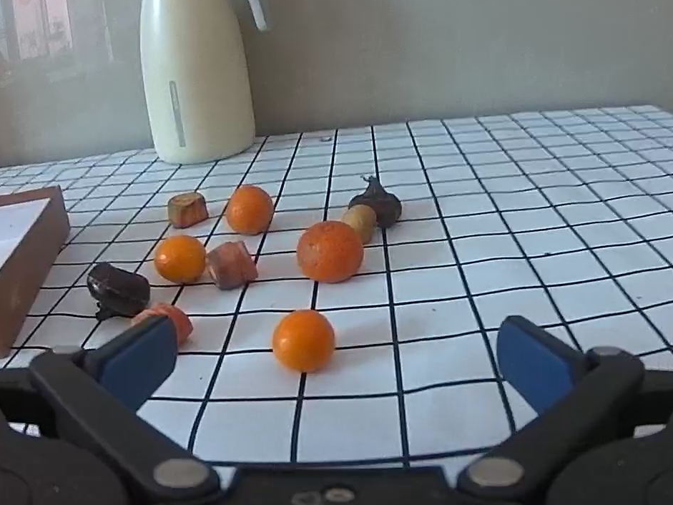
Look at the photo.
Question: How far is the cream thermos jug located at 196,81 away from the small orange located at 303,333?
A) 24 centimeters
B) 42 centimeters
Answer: B)

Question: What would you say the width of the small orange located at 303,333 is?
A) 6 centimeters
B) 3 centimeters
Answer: B)

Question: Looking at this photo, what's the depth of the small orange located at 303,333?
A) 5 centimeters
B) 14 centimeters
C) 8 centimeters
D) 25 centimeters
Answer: D)

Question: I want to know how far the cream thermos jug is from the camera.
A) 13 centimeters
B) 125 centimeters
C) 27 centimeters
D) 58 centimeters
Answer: D)

